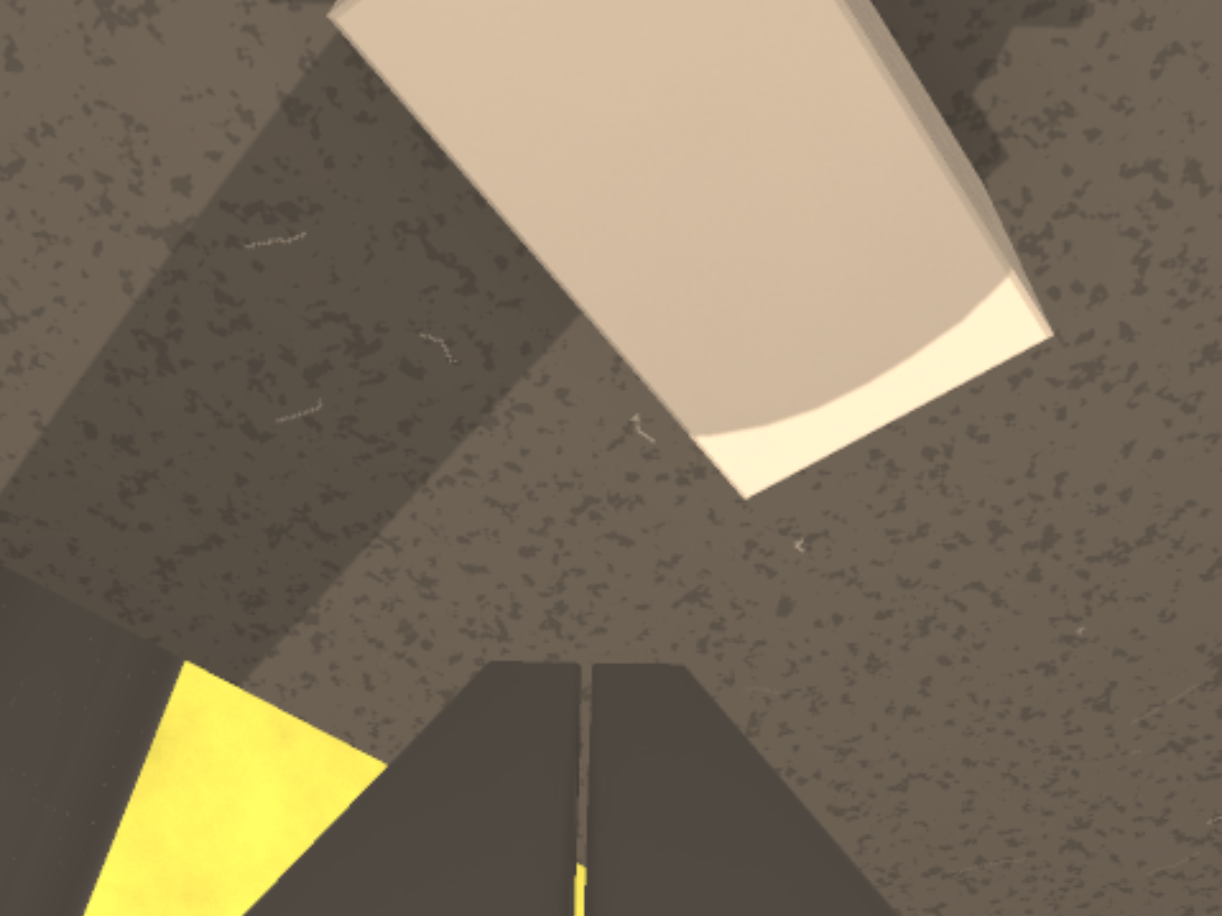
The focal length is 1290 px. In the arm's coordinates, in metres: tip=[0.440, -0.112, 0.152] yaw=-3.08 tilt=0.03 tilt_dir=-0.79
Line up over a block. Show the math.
Block: pixel (695, 128)
Going straight down, the gripper lands at: (611, 238)
Gap right in the picture ≈ 0.010 m
Gap up in the picture ≈ 0.015 m
Picture right, in the arm's axes = (cos(yaw), sin(yaw)) = (cos(-3.08), sin(-3.08)) = (-0.998, -0.062)
Picture up, in the arm's axes = (-sin(yaw), cos(yaw)) = (0.062, -0.998)
Move = gap right × picture right + gap up × picture up = 0.010 × (-0.998, -0.062) + 0.015 × (0.062, -0.998) = (-0.009, -0.016) m
New position = tip + move = (0.440, -0.112) + (-0.009, -0.016) = (0.431, -0.128) m
Length of the move = √((-0.009)² + (-0.016)²) = 0.018 m
Lined up already (within 0.02 m)? 0.018 < 0.02, so yes
